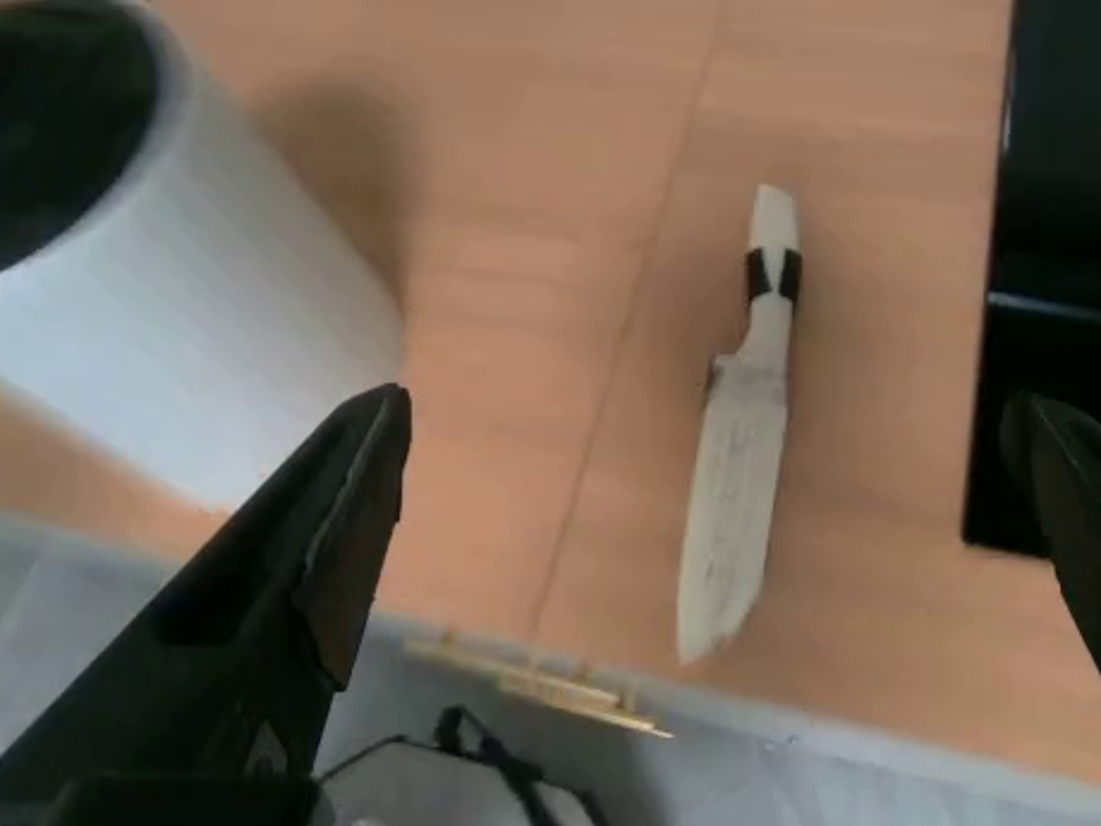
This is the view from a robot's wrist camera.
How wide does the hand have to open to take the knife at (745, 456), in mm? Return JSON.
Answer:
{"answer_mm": 43}
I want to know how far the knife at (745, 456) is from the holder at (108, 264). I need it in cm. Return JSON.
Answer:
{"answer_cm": 28.0}
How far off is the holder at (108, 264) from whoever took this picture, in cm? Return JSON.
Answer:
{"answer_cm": 27.5}
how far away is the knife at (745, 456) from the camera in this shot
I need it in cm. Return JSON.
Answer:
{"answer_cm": 40.1}
